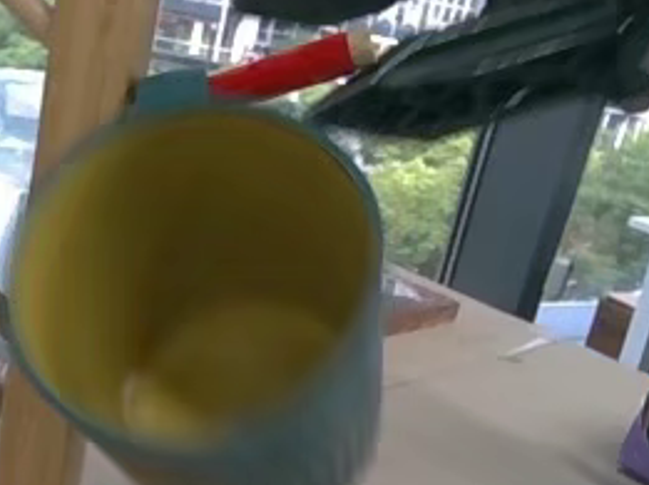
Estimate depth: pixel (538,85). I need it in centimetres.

Relative to the camera, pixel (538,85) sits at a depth of 26.5 cm.

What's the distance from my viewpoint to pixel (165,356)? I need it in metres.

Pixel (165,356) has a depth from the camera of 0.243 m.

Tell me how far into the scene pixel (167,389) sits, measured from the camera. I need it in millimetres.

Pixel (167,389) appears at a camera distance of 243 mm.

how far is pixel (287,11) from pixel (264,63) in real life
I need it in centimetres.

A straight line from pixel (264,63) to pixel (287,11) would be 8.7 cm long.

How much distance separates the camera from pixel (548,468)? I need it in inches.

From the lens, pixel (548,468) is about 20.0 in away.

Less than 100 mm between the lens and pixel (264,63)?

No.

